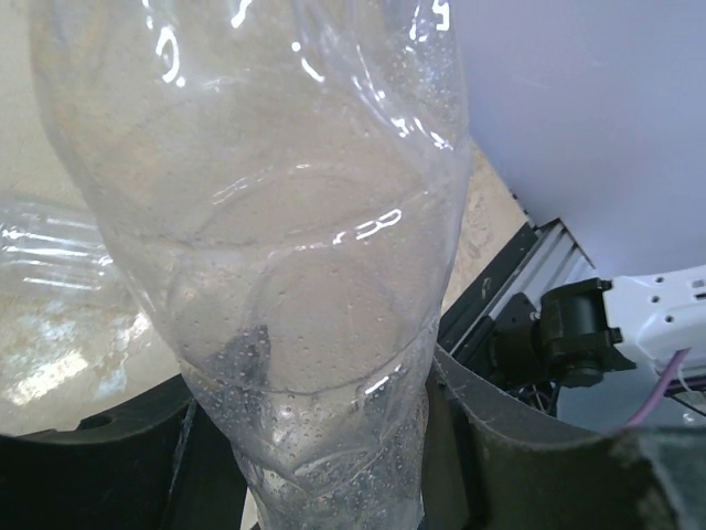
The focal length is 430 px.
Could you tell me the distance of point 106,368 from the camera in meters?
0.292

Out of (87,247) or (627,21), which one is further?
(627,21)

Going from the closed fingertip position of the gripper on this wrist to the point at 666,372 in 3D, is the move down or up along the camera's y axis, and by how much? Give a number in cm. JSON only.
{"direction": "down", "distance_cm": 6.2}

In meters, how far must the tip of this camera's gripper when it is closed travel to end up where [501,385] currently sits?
0.367

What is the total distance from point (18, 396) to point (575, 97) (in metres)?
0.662

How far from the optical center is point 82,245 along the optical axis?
31.2cm

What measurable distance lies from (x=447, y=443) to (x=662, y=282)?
13.16 inches

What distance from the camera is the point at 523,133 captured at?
636 mm

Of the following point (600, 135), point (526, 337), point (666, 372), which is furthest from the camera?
point (600, 135)

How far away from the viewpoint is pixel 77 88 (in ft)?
1.033

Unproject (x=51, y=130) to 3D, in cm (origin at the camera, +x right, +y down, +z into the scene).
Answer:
(-23.4, -10.4, 32.2)

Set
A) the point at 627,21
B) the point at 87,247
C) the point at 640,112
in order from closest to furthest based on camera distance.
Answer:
the point at 87,247
the point at 627,21
the point at 640,112

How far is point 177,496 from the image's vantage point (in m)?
0.075

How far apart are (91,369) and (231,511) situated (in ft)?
0.767

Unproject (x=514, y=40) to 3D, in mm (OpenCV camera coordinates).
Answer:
(211, -312, 582)

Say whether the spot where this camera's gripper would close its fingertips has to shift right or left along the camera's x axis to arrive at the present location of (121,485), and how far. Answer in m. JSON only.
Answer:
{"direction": "left", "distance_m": 0.024}

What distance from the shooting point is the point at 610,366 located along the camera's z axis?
369mm

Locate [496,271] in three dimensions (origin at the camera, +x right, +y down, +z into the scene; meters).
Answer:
(0.180, 0.003, 0.564)

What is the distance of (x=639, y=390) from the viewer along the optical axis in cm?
62.3

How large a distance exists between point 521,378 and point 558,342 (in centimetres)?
8.3

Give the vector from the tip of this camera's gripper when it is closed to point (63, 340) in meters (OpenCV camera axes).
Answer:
(-0.190, 0.024, 0.136)

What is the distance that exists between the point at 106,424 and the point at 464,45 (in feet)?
2.246

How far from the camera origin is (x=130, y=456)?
0.194 ft

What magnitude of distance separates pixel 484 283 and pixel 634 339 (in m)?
0.213

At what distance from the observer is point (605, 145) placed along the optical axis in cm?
57.8

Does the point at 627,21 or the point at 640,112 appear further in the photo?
the point at 640,112

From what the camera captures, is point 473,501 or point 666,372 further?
point 666,372
